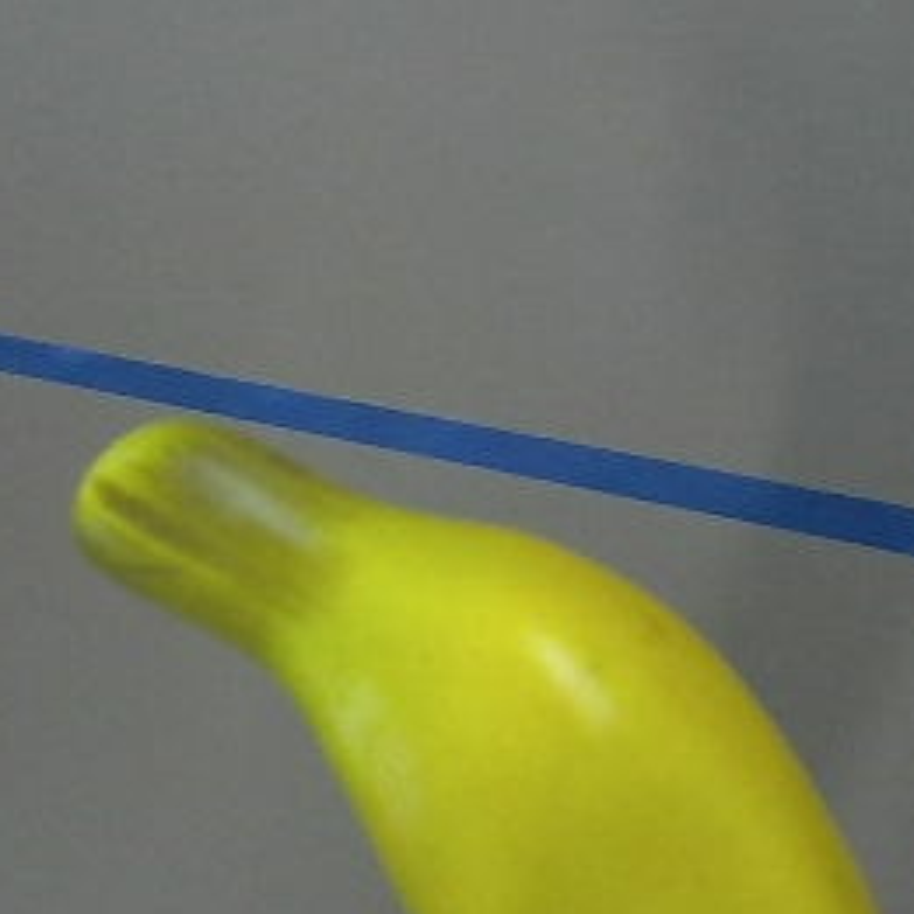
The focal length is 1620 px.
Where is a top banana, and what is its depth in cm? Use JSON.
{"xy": [618, 859], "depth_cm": 13.1}
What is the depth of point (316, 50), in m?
0.426
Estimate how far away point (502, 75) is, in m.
0.403
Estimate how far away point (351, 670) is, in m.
0.144
